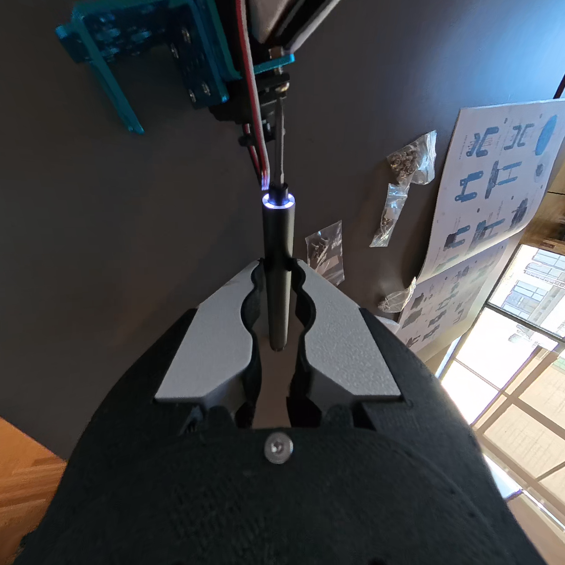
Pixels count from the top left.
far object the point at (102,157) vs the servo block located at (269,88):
The point at (102,157).
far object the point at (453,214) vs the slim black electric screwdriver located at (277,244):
The point at (453,214).
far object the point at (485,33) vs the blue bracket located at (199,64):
The point at (485,33).
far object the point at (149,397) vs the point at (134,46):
The point at (134,46).
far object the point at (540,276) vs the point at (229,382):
The point at (540,276).
